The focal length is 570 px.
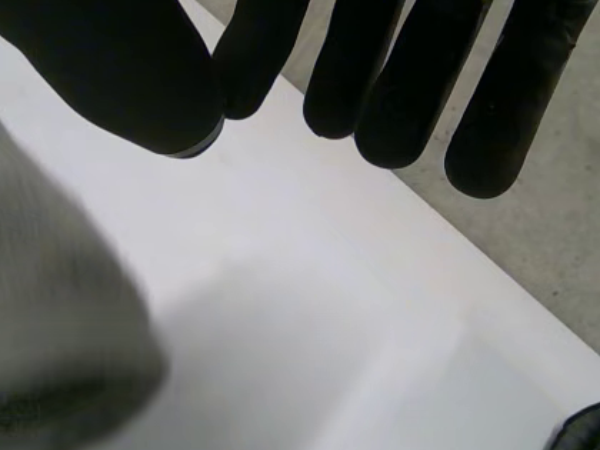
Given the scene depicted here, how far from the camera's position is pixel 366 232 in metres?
0.477

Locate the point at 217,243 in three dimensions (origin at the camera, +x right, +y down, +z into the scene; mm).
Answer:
(-50, 11, 344)

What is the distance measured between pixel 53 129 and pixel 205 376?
178 millimetres

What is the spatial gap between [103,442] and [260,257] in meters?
0.162

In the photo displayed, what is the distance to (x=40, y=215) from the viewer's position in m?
0.280

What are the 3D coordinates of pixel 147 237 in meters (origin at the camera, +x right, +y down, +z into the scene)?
(-0.083, 0.007, 0.312)

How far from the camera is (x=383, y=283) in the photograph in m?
0.426

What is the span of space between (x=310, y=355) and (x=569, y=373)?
0.304 metres

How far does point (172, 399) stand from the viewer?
0.807ft

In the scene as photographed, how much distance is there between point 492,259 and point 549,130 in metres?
0.151

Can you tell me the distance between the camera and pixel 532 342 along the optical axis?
1.661ft

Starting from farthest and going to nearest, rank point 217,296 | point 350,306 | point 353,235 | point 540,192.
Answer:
point 540,192, point 353,235, point 350,306, point 217,296

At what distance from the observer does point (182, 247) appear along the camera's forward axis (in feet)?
1.058

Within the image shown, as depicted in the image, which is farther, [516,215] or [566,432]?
[516,215]

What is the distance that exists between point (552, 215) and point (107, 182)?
1.470ft

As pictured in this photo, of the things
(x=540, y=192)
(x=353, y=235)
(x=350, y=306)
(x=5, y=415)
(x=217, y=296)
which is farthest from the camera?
(x=540, y=192)

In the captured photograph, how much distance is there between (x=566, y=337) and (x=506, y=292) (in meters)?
0.077

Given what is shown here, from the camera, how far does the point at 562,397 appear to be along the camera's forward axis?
45.5 cm

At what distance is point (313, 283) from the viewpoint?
1.216 feet

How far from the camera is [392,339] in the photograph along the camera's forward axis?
37.6 cm

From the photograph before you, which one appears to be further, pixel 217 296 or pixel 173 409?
pixel 217 296

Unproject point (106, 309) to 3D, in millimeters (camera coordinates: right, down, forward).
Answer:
(-88, 38, 260)

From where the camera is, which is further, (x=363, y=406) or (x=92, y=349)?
(x=363, y=406)
